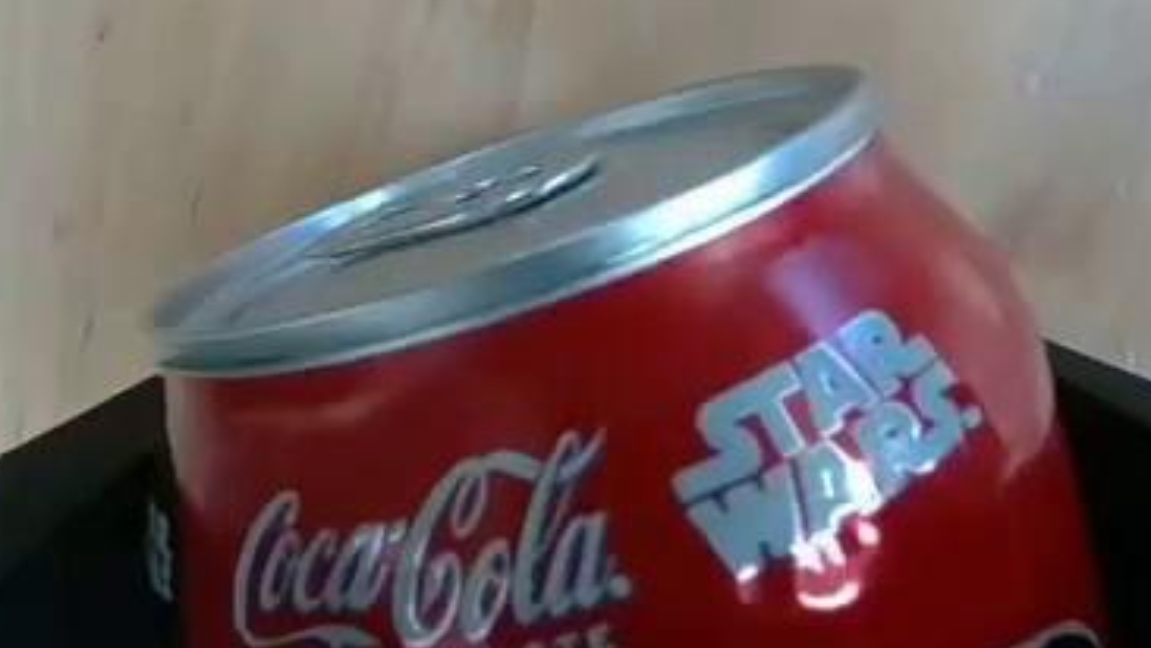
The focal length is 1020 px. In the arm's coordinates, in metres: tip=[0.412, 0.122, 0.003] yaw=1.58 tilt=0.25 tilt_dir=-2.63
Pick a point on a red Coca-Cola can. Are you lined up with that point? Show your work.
Red Coca-Cola can: pixel (621, 435)
Where the gripper would land: (658, 380)
Offset right in the picture ≈ -0.001 m
Offset up in the picture ≈ 0.012 m, ignoring height (the point only appears below the landing spot because of the viewpoint)
Picture right, in the arm's axes = (cos(yaw), sin(yaw)) = (cos(1.58), sin(1.58)) = (-0.009, 1.000)
Picture up, in the arm's axes = (-sin(yaw), cos(yaw)) = (-1.000, -0.009)
Move = offset right × picture right + offset up × picture up = -0.001 × (-0.009, 1.000) + 0.012 × (-1.000, -0.009) = (-0.012, -0.001) m
Target = tip + move = (0.412, 0.122) + (-0.012, -0.001) = (0.400, 0.121) m
Distance to move = √((-0.012)² + (-0.001)²) = 0.012 m
Lined up (within 0.02 m)? 0.012 < 0.02, so yes
